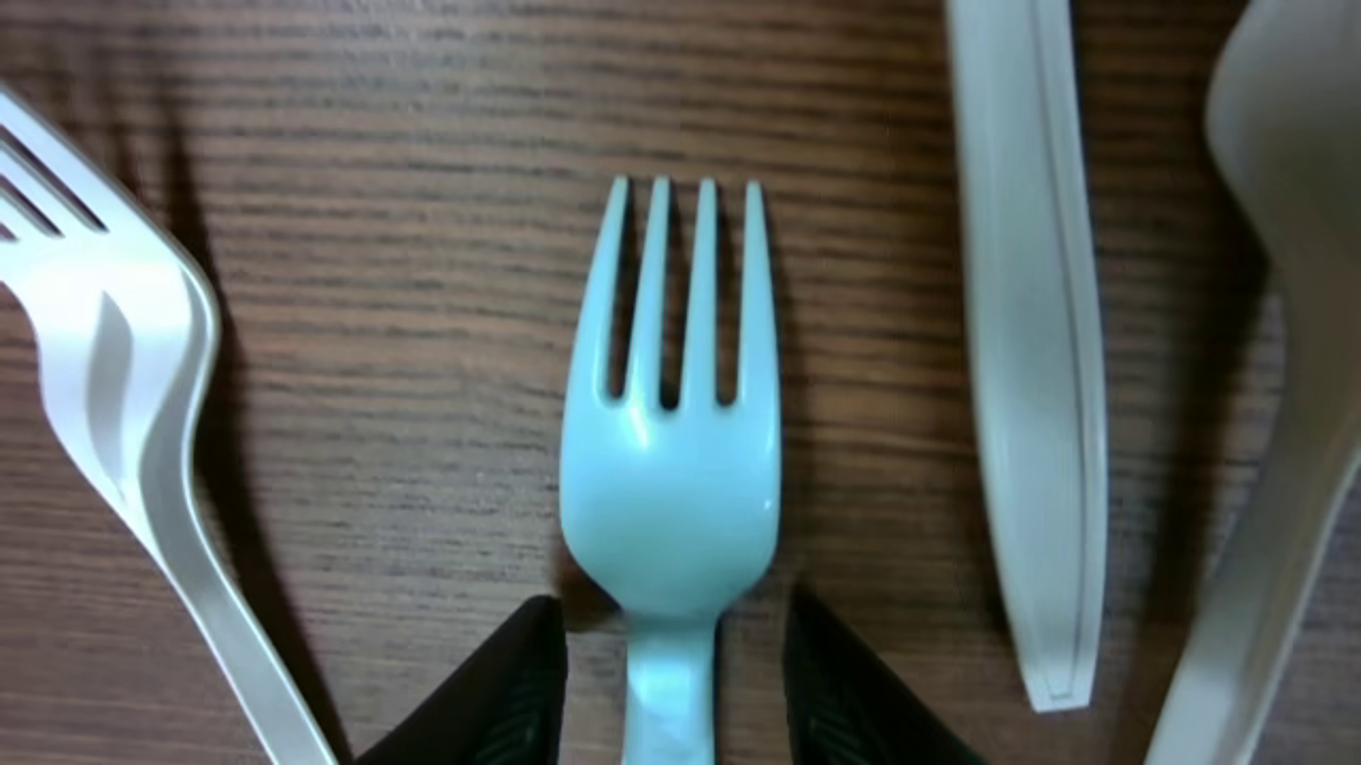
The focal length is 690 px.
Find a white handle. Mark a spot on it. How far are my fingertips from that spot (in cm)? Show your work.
Where the fingertips would meet: pixel (674, 628), depth: about 9.5 cm
White handle: pixel (668, 715), depth: about 9.2 cm
Forward = object depth - fingertip depth = 9.2 - 9.5 = -0.3 cm
Right of the fingertips: about -0.1 cm
Down from the fingertips: about 1.1 cm
Straight-line distance = sqrt(forward^2 + right^2 + down^2) = sqrt((-0.3)^2 + (-0.1)^2 + 1.1^2) = 1.1 cm
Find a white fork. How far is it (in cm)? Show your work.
Location: (668, 491)
Edges: (562, 471), (779, 471)
Apparent size = 779 - 562 = 217 px
Real size: about 2.6 cm
Depth = focal length * real size / apparent size = 690 * 2.6 / 217 = 8.3 cm
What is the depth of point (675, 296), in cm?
8.0
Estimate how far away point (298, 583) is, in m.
0.104
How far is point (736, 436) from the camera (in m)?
0.080
